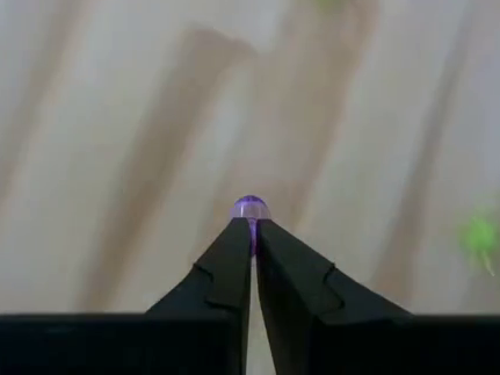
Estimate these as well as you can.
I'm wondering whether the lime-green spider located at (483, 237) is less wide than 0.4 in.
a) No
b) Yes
a
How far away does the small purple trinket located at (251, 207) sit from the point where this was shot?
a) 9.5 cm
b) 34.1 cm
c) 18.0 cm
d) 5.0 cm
c
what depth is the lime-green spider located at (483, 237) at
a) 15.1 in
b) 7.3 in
b
